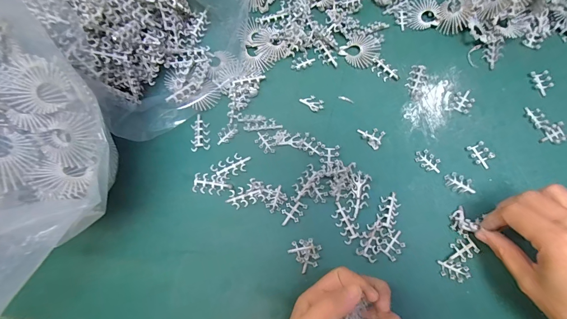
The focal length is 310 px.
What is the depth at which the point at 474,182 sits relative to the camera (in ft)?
1.031

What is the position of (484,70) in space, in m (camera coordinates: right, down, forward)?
(0.229, -0.102, 0.356)

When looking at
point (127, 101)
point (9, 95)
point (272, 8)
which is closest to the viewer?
point (9, 95)

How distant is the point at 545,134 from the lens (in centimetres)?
32.9

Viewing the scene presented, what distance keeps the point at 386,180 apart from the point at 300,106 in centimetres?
12.2

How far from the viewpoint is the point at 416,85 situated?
0.349 meters

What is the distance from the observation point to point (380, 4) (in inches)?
15.04

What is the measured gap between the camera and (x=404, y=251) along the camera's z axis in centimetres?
29.8

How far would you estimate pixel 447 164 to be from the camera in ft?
1.061

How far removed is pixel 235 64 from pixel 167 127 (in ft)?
0.349

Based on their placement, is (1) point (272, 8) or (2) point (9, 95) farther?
(1) point (272, 8)

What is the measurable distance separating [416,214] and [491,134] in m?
0.122

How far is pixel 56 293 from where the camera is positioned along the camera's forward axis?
11.66 inches

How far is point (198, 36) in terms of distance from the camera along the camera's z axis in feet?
1.217

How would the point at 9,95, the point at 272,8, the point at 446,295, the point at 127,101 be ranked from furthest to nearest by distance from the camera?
the point at 272,8, the point at 127,101, the point at 446,295, the point at 9,95

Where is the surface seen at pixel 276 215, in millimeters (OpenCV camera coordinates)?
(-7, 56, 310)

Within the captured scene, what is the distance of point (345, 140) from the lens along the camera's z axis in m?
0.334

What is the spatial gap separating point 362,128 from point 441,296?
0.178m

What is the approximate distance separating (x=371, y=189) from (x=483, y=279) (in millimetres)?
127

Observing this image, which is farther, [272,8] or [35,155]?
[272,8]

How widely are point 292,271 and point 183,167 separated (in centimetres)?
15.5

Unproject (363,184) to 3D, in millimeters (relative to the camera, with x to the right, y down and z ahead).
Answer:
(80, 25, 312)

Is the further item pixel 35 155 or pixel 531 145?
pixel 531 145
